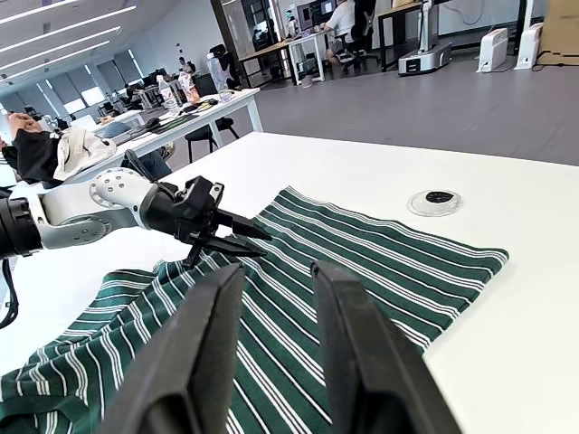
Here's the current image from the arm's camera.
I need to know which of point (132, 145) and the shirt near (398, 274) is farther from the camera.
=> Point (132, 145).
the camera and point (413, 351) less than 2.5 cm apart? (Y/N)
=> N.
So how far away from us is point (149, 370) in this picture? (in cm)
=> Approximately 6.2 cm.
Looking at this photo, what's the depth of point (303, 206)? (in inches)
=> Approximately 17.6 in.
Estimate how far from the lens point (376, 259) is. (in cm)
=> Approximately 30.9 cm.
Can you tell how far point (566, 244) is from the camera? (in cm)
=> Approximately 25.5 cm.
